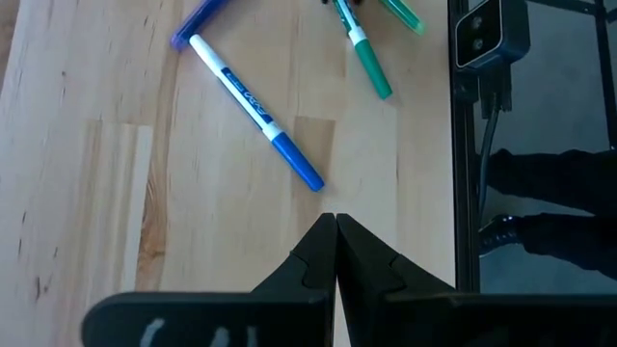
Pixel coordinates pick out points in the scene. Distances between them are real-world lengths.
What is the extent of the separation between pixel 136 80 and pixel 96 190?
0.08 m

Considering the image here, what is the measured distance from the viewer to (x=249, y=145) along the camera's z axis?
0.723 ft

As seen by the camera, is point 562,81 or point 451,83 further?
point 562,81

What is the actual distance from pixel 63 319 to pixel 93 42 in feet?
0.57

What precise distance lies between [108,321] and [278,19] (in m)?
0.25

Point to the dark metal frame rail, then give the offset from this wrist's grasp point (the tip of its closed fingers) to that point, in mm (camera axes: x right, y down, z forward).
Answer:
[467, 193], offset (118, -6, 145)

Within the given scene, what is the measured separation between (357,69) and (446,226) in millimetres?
144

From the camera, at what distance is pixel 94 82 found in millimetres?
203

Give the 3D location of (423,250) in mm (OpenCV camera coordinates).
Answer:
(87, 56, 240)

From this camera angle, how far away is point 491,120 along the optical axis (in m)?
0.24

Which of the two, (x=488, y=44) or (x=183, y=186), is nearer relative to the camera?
(x=183, y=186)

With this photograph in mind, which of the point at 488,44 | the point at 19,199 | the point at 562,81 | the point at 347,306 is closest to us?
the point at 347,306

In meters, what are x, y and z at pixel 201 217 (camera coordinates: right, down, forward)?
(-0.072, 0.027, 0.206)

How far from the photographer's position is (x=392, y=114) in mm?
250

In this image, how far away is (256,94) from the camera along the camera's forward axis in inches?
8.93

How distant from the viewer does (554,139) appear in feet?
3.98

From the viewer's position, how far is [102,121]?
0.20m

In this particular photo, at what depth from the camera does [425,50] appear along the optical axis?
0.27m
